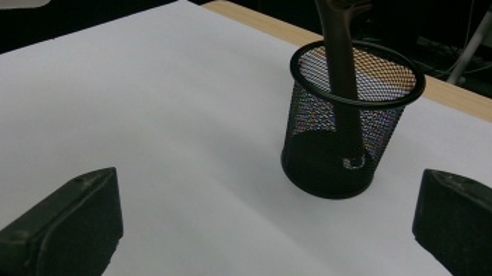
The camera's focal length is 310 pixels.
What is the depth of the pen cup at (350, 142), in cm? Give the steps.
True size ≈ 12.4 cm
Edge pixels: (346, 198), (360, 42)
Apparent size = √((360 - 346)² + (198 - 42)²) = 157 px
Distance = focal length × true size / apparent size = 310 × 12.4 / 157 = 24.5 cm
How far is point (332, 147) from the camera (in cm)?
21.8
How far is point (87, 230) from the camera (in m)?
0.071
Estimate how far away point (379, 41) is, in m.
1.686
